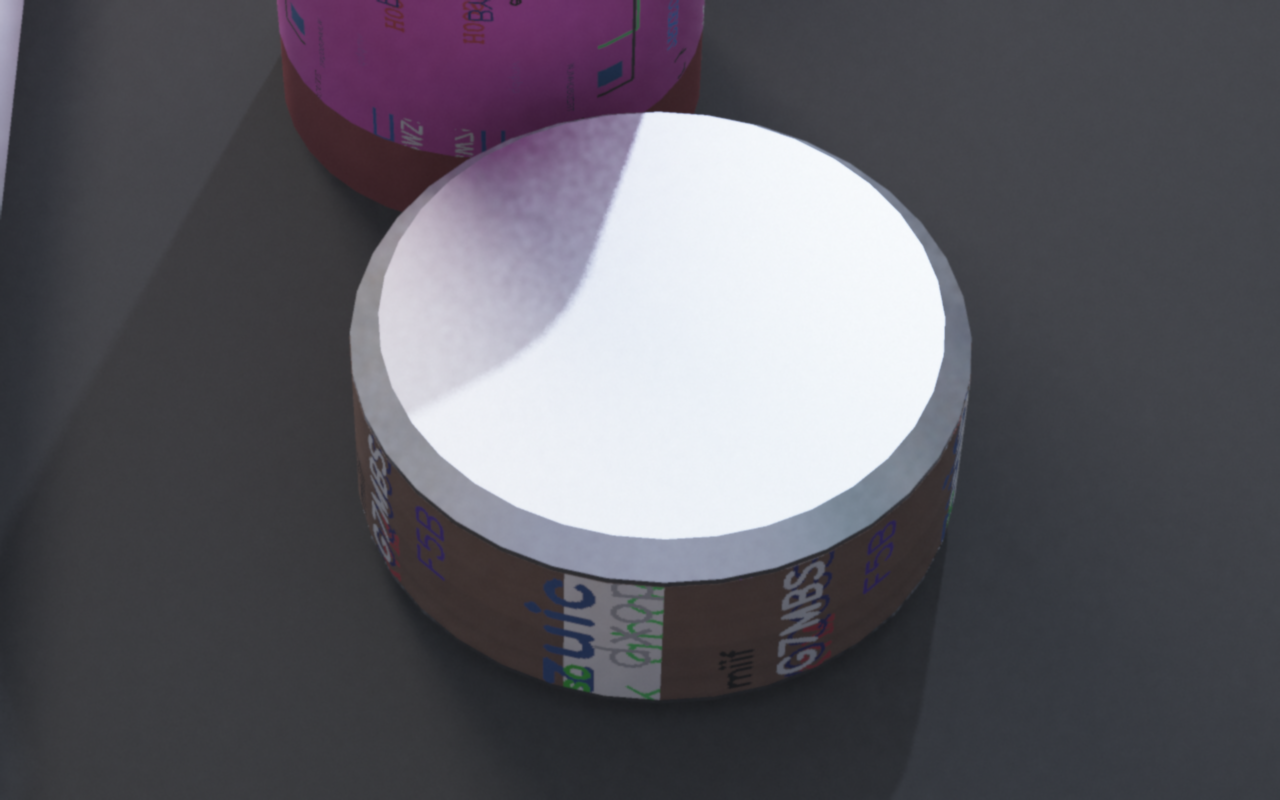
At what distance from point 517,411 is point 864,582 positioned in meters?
0.05

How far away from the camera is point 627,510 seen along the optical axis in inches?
19.13

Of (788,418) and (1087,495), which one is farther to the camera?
(1087,495)

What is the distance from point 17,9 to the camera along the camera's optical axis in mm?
571

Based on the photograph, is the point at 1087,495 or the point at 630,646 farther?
the point at 1087,495

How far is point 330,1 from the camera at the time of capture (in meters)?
0.54

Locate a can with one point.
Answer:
[658, 405]

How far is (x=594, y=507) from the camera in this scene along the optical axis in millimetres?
486

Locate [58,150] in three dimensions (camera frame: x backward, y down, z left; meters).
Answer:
(-0.574, -0.038, 0.089)

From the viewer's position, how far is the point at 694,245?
516mm

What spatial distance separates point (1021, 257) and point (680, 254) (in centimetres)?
7.1

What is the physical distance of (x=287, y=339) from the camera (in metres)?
0.55

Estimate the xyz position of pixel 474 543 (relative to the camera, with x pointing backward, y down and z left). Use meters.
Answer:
(-0.490, 0.019, 0.022)

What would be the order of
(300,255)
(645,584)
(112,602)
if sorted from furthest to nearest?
(300,255) → (112,602) → (645,584)

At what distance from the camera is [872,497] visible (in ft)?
1.61

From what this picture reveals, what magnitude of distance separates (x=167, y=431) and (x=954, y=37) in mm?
144

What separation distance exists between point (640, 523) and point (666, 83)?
0.10 metres

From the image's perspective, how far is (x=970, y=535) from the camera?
529 mm
